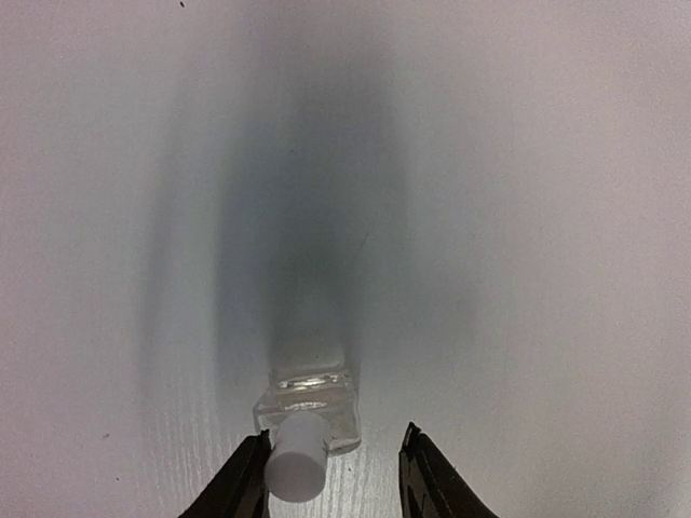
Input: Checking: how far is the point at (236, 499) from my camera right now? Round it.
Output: About 7 centimeters.
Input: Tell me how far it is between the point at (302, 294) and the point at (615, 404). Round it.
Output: About 17 centimeters.
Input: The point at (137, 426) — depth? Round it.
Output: About 14 centimeters.
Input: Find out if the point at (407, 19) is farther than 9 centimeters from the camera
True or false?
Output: True.
